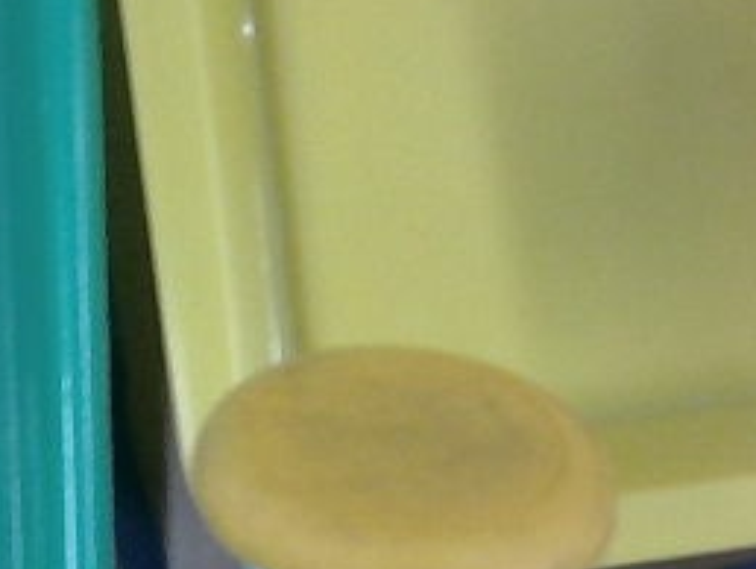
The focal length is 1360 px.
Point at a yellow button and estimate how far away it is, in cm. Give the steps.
Location: (414, 488)
Edges: (197, 492), (610, 492)
Size in pixels = 610 - 197 = 413 px
Actual size ~ 4.0 cm
Depth = focal length * actual size / size in pixels = 1360 * 4.0 / 413 = 13.2 cm
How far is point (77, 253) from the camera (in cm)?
26.0
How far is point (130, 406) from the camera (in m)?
0.290
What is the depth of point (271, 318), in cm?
27.7
